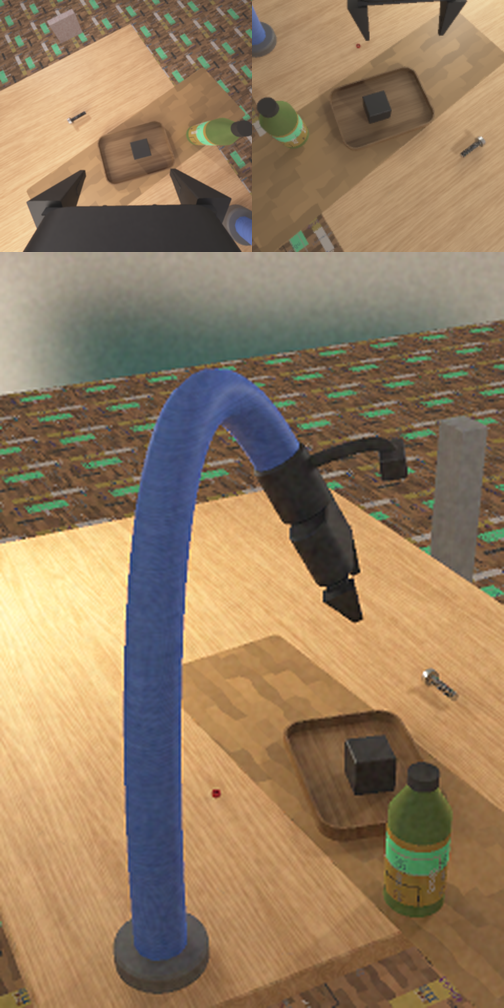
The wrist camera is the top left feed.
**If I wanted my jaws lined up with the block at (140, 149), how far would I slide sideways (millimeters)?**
Right: 39 mm

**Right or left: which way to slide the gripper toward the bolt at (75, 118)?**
Left

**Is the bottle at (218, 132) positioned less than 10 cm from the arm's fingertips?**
No

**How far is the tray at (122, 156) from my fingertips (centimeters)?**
About 22.5 cm

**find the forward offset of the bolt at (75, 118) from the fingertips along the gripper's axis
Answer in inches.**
About 9.7 in

